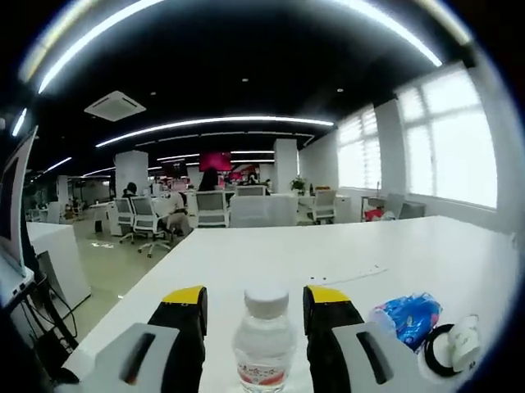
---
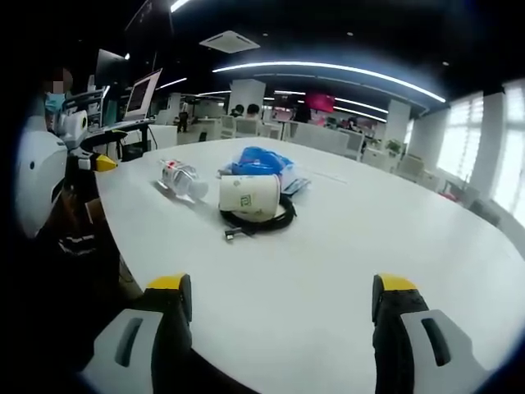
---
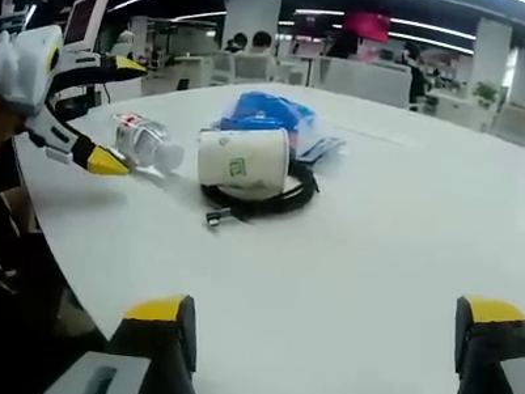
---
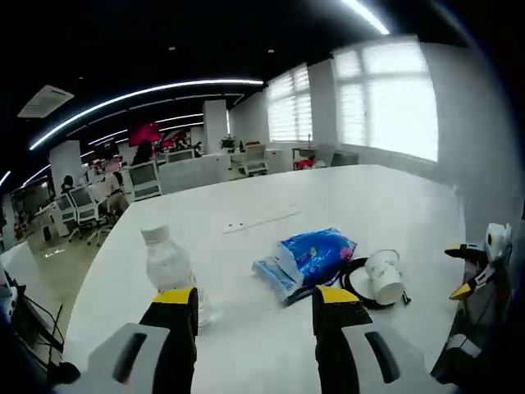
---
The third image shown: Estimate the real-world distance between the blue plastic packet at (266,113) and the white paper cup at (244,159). roughly 0.19m
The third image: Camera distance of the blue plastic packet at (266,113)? roughly 0.42m
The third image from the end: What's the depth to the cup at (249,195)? roughly 0.25m
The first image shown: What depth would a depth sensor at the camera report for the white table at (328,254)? roughly 0.60m
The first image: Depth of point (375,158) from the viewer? roughly 2.68m
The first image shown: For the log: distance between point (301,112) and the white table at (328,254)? roughly 4.05m
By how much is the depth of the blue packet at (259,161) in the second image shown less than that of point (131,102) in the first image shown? 1.73m
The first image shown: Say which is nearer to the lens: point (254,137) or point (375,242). point (375,242)
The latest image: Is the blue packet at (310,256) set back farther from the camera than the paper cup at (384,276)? yes
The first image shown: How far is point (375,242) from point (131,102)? roughly 3.96m
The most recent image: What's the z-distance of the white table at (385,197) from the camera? roughly 0.69m
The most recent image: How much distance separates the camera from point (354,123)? roughly 2.10m
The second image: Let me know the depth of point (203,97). roughly 4.53m
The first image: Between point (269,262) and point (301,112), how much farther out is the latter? roughly 3.11m
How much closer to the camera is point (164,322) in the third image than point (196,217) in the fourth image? 0.54m
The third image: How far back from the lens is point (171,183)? roughly 0.32m
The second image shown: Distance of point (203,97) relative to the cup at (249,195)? roughly 5.83m
